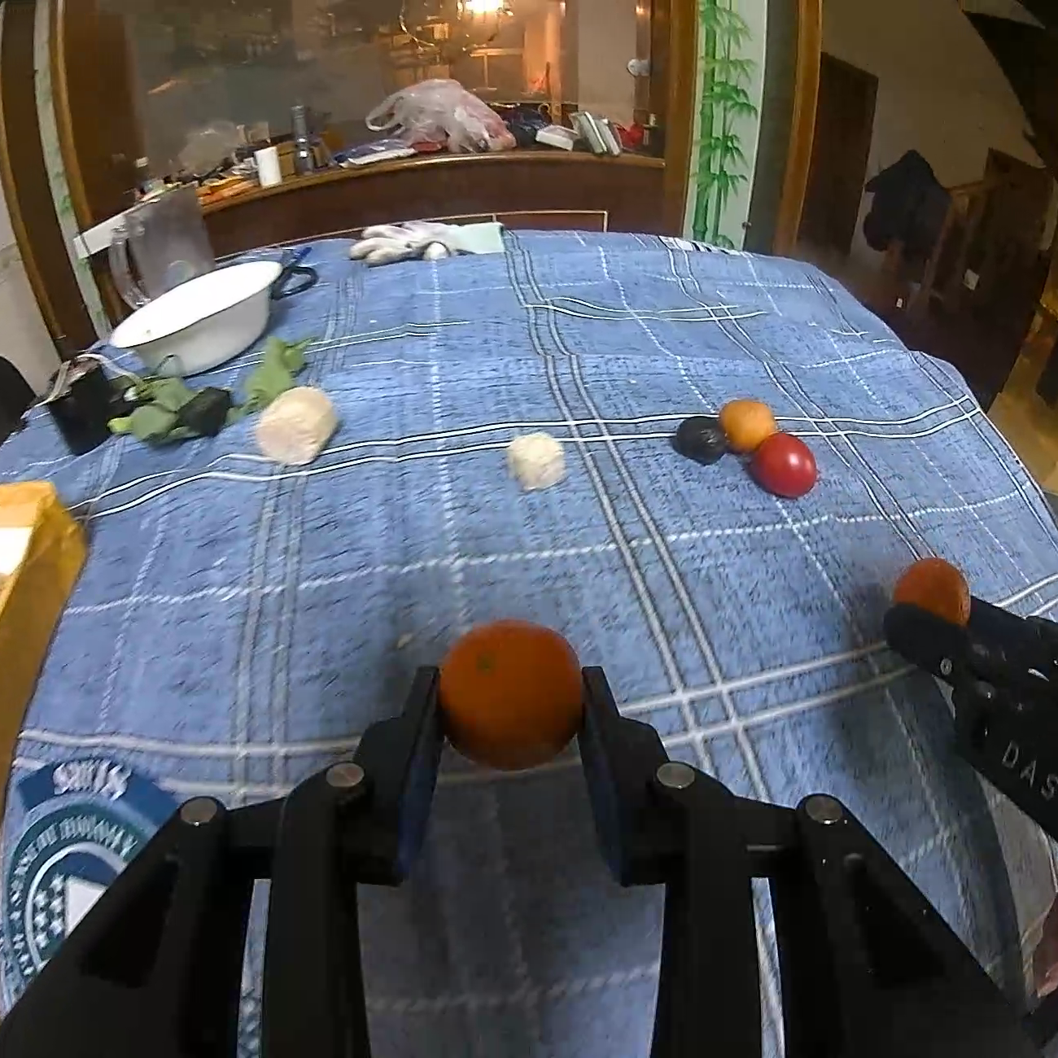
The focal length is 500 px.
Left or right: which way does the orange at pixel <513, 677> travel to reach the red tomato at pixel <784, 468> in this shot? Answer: right
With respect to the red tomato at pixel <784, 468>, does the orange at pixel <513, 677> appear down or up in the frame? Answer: down
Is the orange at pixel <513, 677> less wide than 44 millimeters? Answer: Yes
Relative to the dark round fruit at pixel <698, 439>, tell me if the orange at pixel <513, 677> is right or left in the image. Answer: left
